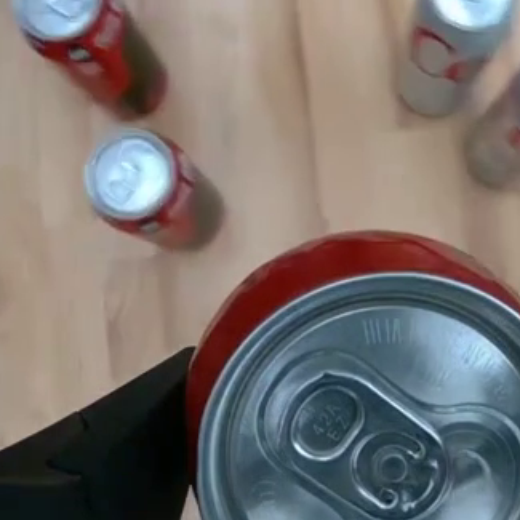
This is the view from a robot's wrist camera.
the red cola can at pixel (79,28) position wrt fingertips:
left 6.2 inches, up 3.4 inches and forward 9.9 inches
